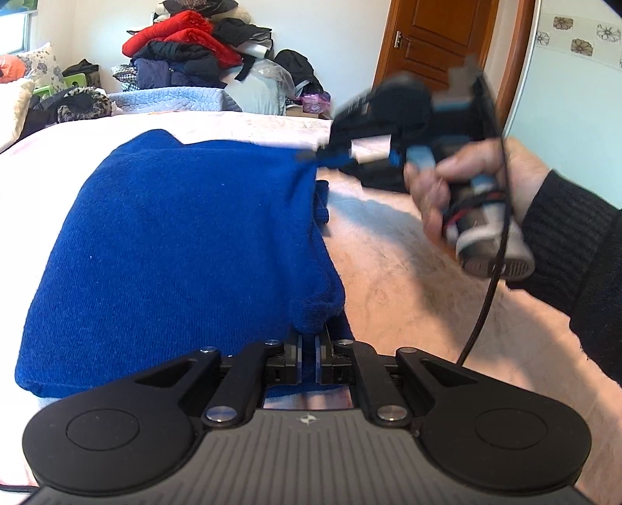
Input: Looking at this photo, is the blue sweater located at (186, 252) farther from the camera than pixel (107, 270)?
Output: yes
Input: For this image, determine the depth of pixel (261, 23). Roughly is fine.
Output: Roughly 153 centimetres.
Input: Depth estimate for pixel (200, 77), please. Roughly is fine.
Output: Estimated at 122 centimetres.
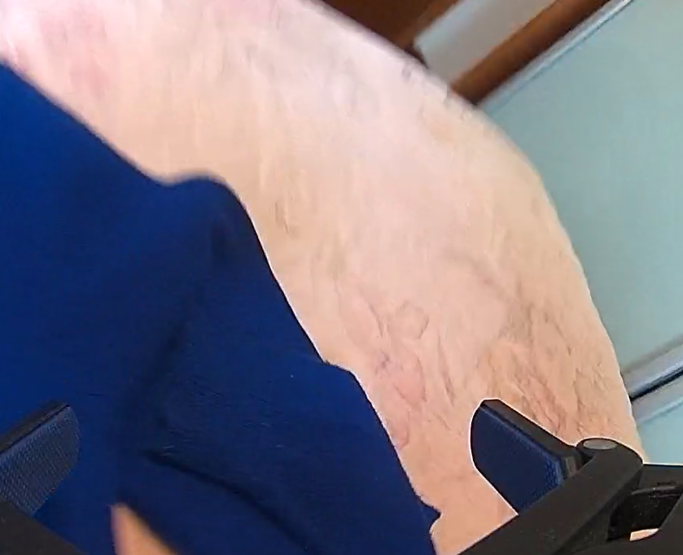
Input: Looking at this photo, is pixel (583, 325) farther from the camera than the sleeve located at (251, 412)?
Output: yes
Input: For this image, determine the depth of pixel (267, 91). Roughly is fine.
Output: Roughly 39 centimetres.
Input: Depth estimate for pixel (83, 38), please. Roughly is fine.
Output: Estimated at 29 centimetres.
